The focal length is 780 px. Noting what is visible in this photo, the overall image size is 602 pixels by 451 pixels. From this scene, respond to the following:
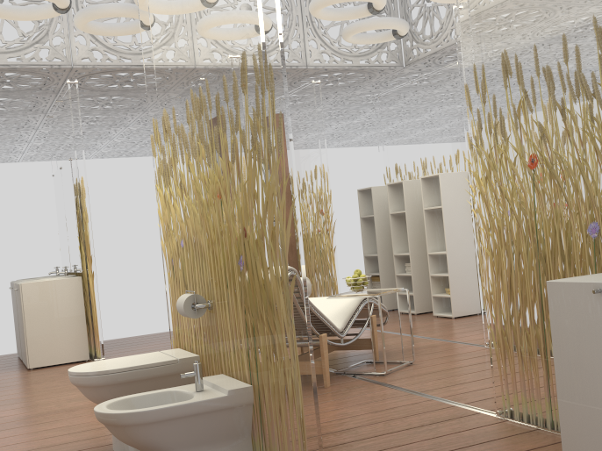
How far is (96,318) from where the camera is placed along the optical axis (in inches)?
284

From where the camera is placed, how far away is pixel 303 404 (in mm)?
2910

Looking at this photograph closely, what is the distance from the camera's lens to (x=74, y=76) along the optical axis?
311 inches

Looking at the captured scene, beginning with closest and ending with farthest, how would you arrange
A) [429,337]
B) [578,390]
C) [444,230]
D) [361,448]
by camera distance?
[578,390]
[361,448]
[429,337]
[444,230]

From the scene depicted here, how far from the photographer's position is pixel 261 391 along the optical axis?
10.3 feet

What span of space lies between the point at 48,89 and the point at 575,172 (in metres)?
6.60

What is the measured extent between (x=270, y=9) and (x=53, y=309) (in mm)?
5076

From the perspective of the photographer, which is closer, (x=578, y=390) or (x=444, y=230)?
(x=578, y=390)

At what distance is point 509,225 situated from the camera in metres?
3.57

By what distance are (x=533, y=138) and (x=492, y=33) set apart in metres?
0.55

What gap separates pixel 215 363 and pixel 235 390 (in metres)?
0.53

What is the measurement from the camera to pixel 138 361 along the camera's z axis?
3.92m

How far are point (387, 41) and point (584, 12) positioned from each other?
5.57 meters

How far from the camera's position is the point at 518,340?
3.58 m

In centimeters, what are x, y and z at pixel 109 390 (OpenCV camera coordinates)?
(-92, 80, 376)

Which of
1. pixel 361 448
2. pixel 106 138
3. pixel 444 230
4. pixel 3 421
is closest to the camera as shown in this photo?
pixel 361 448

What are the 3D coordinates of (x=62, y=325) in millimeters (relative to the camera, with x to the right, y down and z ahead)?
(-2207, 924, 7240)

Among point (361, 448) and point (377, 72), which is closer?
point (361, 448)

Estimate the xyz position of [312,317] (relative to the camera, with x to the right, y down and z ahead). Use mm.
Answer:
(78, 597, 5058)

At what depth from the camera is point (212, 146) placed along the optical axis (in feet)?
11.3

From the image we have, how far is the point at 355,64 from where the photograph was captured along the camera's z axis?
8755mm

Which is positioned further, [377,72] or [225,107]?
[377,72]

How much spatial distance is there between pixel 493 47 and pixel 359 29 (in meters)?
4.54
